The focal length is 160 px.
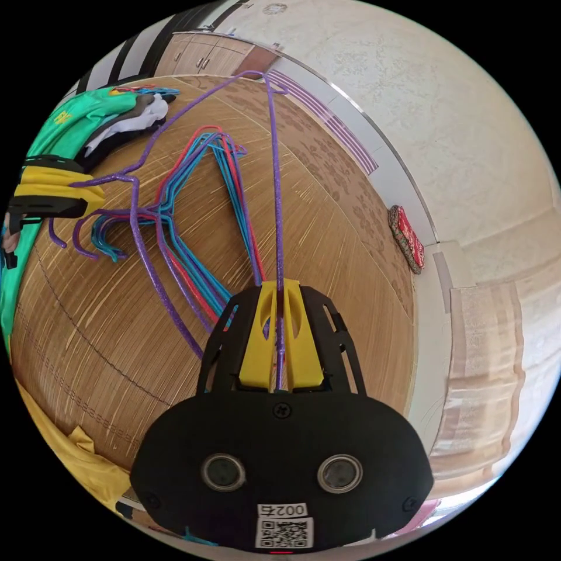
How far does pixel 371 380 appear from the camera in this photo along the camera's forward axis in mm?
583

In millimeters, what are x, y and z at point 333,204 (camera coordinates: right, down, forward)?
(255, -389, 741)

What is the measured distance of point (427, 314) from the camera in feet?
4.083

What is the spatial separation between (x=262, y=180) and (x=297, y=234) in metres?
0.219

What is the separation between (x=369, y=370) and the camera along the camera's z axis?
1.934 ft

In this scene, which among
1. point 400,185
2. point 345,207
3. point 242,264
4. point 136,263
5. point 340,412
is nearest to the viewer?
point 340,412

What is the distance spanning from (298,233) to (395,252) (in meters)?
1.224

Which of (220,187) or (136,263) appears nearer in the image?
(136,263)

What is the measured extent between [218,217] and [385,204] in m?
2.078

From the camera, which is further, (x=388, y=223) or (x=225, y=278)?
(x=388, y=223)

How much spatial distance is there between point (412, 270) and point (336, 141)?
1.682 meters

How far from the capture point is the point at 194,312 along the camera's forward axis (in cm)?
27.8

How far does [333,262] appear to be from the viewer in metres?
0.600

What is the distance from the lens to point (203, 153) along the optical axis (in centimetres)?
29.8

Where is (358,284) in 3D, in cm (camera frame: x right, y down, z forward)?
(33.8, 0.6, 67.9)

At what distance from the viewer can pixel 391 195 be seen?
153.2 centimetres

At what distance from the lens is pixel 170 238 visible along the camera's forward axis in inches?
10.61

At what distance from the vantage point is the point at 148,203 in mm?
259

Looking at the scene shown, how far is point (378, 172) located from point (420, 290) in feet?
4.657

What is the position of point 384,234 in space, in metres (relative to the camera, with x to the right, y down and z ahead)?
(0.860, -0.406, 1.190)

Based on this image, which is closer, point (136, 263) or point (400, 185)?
point (136, 263)

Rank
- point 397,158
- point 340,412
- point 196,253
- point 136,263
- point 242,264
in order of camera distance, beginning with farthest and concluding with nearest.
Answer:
point 397,158, point 242,264, point 196,253, point 136,263, point 340,412

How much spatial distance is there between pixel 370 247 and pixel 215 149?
3.002 feet
